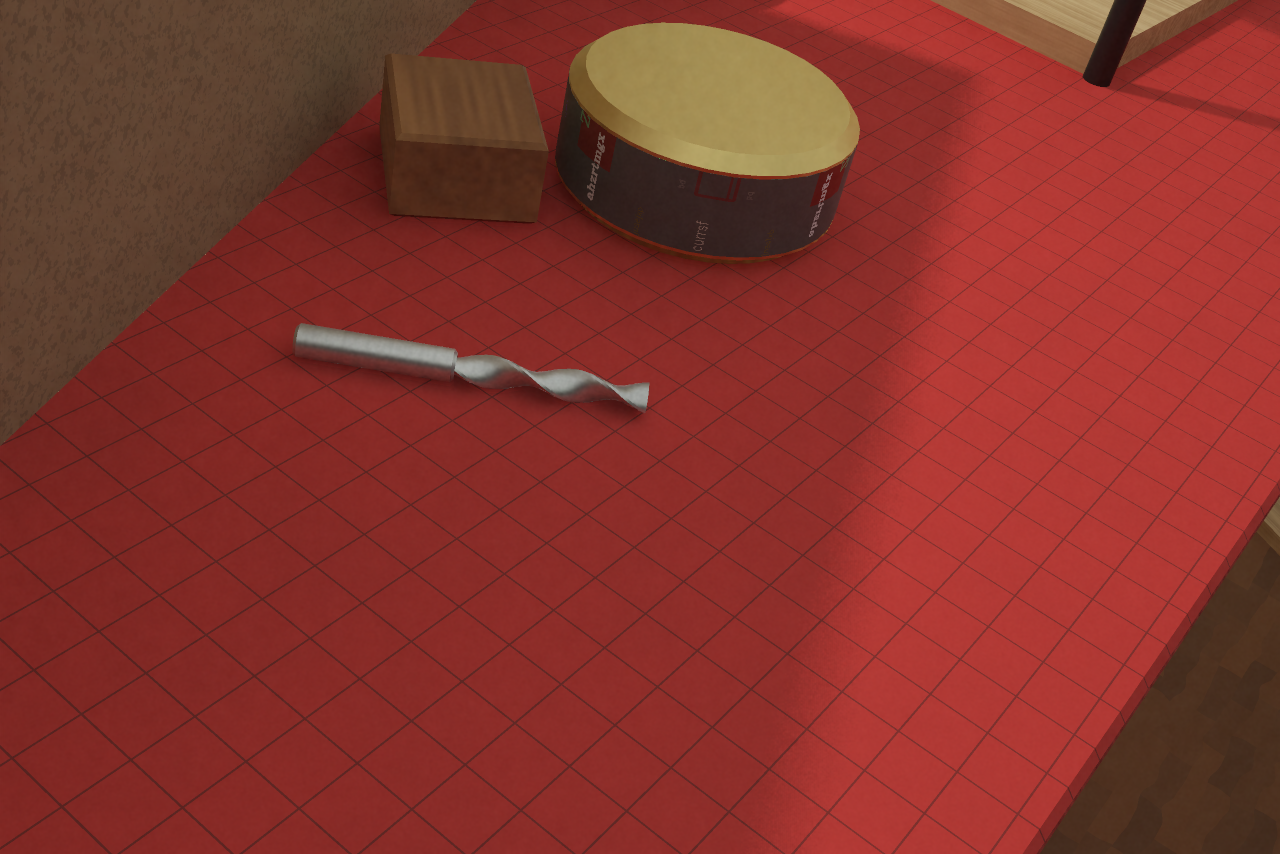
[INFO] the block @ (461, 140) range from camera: 37.9 centimetres
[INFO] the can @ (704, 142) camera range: 38.3 centimetres
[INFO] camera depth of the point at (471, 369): 33.8 centimetres
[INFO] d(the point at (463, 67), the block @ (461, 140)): 4.0 centimetres
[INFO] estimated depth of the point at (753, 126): 39.5 centimetres
